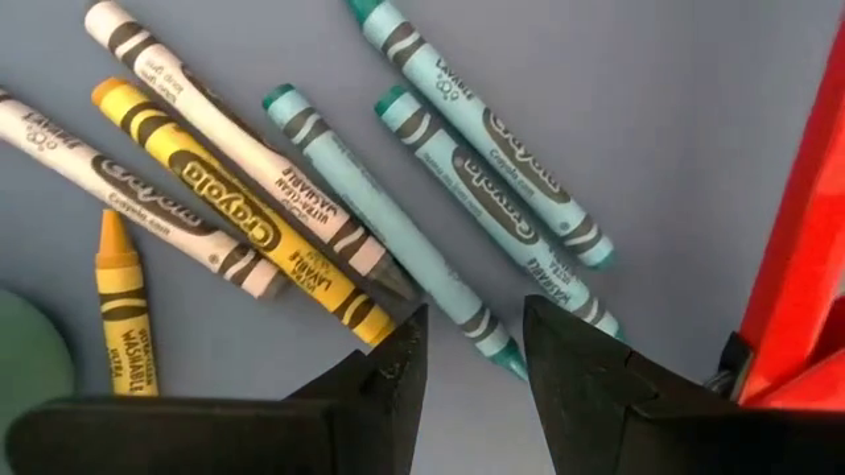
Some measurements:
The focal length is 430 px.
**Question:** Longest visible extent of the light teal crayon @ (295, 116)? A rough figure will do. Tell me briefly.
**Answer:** It comes to about 92 mm.

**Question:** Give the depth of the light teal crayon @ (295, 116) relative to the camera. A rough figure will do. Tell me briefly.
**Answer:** Depth: 94 mm.

